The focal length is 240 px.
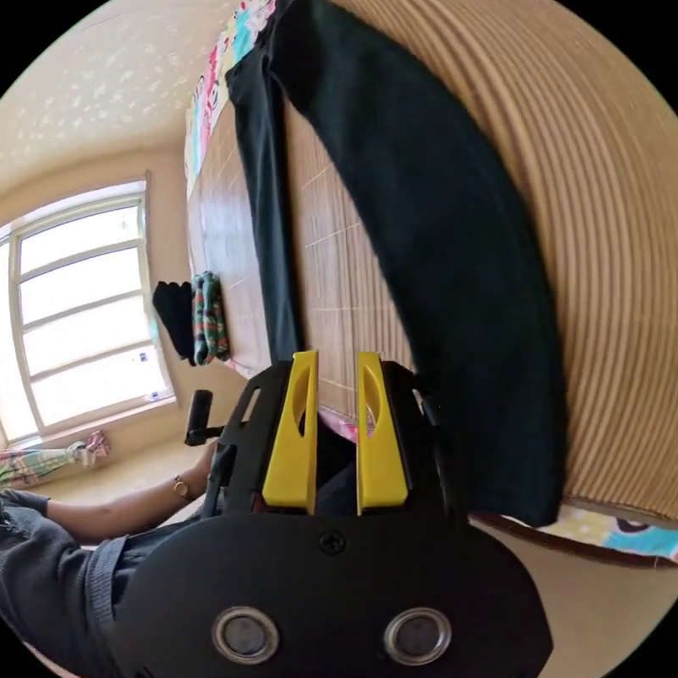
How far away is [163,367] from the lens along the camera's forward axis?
64.68 inches

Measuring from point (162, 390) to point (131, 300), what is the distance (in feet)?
2.691

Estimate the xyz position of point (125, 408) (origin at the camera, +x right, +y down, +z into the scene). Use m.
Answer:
(-1.843, 0.559, 1.473)

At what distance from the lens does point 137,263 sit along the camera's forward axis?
1.484m

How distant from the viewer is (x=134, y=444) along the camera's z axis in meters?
1.441

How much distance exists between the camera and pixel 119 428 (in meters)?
1.351

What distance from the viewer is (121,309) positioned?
4.747ft

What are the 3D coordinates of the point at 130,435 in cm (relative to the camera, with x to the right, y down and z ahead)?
(-177.4, 78.1, 142.0)

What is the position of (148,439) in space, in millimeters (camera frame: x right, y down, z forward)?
(-1672, 852, 1547)

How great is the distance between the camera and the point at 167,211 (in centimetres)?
137.4

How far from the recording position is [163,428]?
1653mm

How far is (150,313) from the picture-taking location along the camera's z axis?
1553mm

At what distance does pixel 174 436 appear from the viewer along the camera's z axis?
1.715 m
